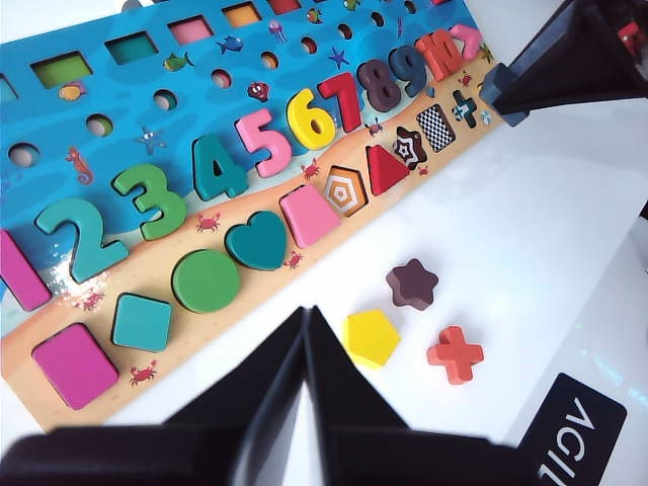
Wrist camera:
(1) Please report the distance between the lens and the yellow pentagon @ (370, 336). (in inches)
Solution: Around 11 inches.
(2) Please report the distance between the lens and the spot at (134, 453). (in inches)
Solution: Around 2 inches.
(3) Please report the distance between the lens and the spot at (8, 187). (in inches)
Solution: Around 8 inches.
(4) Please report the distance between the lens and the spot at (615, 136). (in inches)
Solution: Around 21 inches.
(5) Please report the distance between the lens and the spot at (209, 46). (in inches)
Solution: Around 11 inches.
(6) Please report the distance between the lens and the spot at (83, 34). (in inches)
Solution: Around 9 inches.
